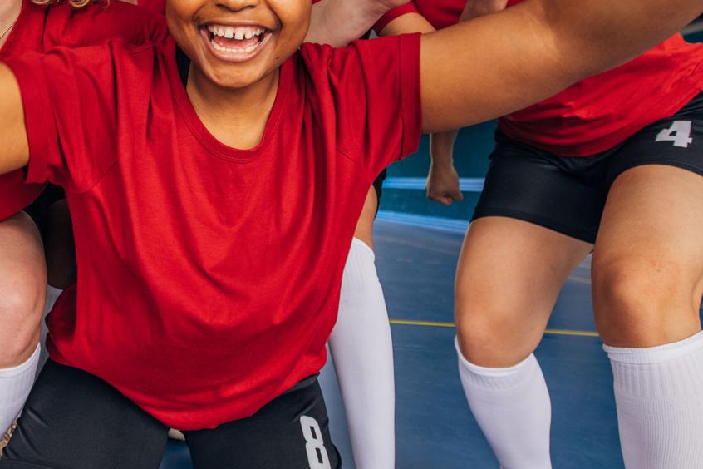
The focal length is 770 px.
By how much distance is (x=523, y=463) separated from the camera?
1.85m

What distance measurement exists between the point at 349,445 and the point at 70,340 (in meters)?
1.09

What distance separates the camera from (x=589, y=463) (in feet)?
7.77

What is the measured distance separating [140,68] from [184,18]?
5.3 inches

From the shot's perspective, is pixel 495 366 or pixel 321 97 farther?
pixel 495 366

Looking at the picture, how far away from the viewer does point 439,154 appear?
2447 millimetres

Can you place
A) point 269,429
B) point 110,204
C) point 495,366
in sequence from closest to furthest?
point 110,204 → point 269,429 → point 495,366

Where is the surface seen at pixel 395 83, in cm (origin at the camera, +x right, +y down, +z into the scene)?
(7, -26, 131)

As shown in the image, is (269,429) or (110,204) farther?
(269,429)

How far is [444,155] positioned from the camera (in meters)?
2.42

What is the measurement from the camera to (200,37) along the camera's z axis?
3.99 ft

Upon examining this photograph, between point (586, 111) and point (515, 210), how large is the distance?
291 millimetres

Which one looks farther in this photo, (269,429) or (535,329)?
(535,329)

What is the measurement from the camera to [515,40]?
1.21m

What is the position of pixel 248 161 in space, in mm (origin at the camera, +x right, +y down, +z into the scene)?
(-178, -124, 1296)

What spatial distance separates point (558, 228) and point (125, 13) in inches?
43.1

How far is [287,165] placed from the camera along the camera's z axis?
134 cm

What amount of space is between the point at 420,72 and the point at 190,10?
1.30ft

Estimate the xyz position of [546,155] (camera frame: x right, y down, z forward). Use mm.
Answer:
(433, -195, 1903)

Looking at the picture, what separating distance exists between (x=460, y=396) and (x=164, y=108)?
190cm

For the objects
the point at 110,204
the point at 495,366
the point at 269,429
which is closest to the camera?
the point at 110,204

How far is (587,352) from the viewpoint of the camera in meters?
3.83

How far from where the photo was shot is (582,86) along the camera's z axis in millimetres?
1692
